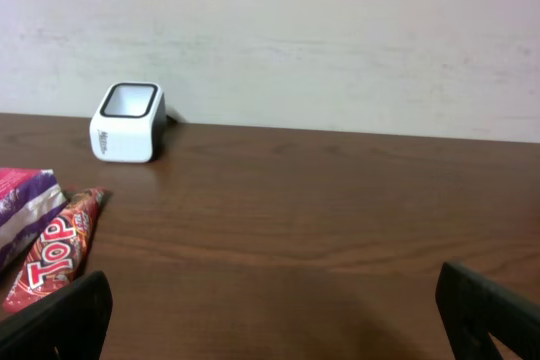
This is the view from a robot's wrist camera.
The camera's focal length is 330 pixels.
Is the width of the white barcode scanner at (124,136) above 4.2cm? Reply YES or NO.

YES

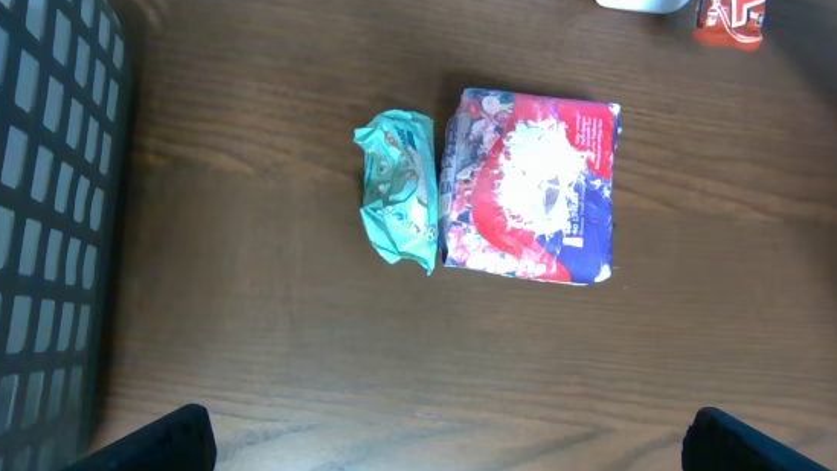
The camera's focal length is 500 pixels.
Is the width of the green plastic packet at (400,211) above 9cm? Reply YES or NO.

NO

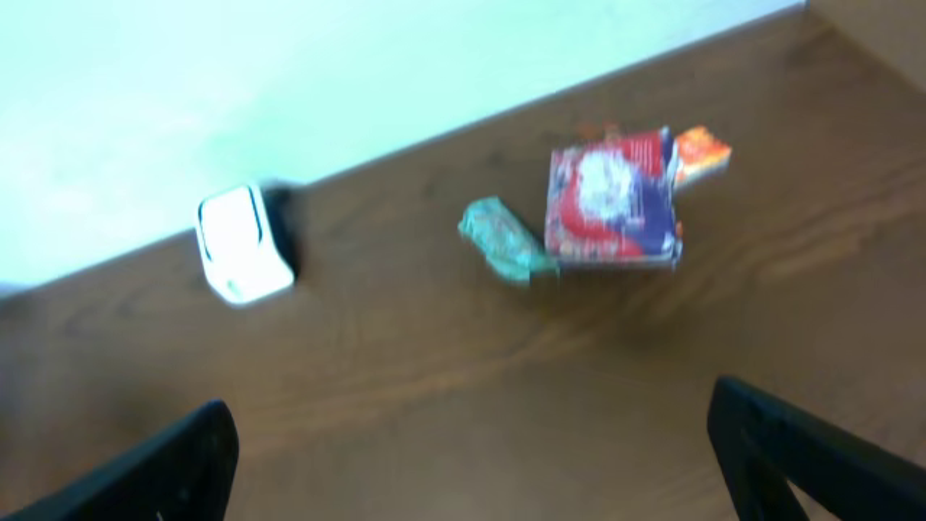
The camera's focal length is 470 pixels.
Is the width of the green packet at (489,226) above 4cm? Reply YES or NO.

YES

